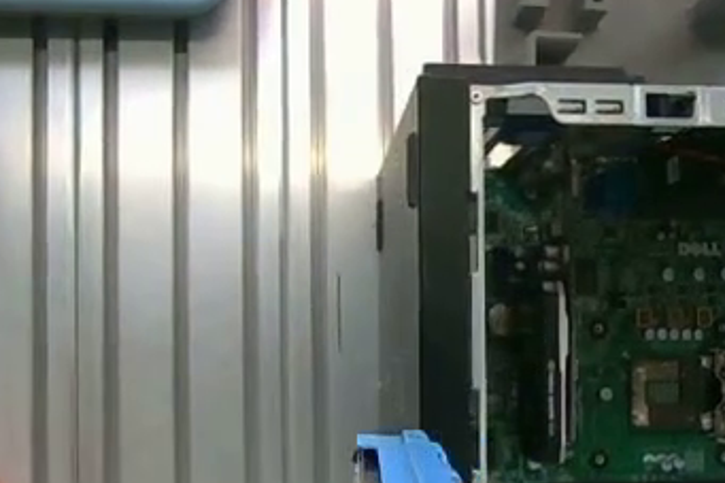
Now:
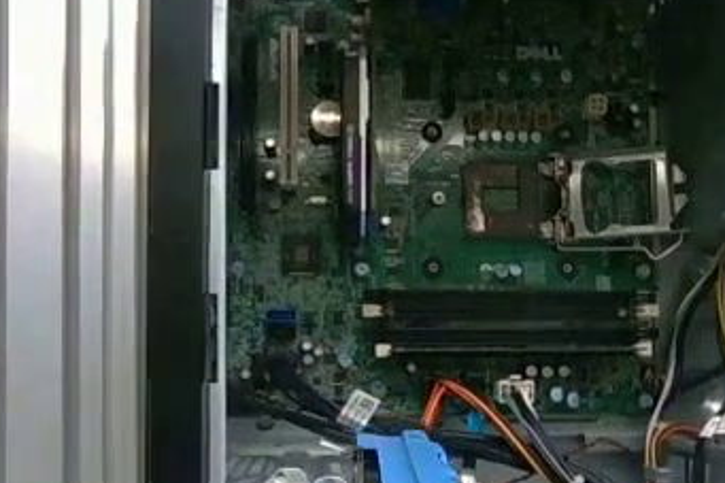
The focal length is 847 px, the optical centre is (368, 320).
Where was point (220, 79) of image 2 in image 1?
[479, 384]
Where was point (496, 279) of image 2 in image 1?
[659, 471]
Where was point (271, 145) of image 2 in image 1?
hidden
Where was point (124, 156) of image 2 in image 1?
[301, 347]
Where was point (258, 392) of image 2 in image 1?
out of view
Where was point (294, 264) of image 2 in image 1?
hidden
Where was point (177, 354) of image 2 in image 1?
out of view
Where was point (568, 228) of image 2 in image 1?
out of view
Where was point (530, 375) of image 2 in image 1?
out of view
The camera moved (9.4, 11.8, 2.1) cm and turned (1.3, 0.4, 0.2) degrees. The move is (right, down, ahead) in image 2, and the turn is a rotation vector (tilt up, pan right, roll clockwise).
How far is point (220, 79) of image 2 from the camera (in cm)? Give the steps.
Match in image 1: (479, 384)
Lens distortion: small
Corrected for the turn = (479, 384) rotated by (-1.3, -0.4, -0.2) degrees = (473, 403)
Parallax in y = 403 - 79 = 324 px
Pixels from centre = 403 - 320 = 83 px
Depth = (focal length · move down - pixels from centre · move ahead) / parallax = (847 · 11.8 - 83 · 2.1) / 324 = (9994.6 - 174.3) / 324 = 9820.3 / 324 = 30.3 cm
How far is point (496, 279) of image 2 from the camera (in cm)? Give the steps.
Match in image 1: (659, 471)
Lens distortion: small
Corrected for the turn = (659, 471) rotated by (-1.3, -0.4, -0.2) degrees = (654, 490)
Parallax in y = 490 - 279 = 211 px
Pixels from centre = 490 - 320 = 170 px
Depth = (focal length · move down - pixels from centre · move ahead) / parallax = (847 · 11.8 - 170 · 2.1) / 211 = (9994.6 - 357) / 211 = 9637.6 / 211 = 45.7 cm
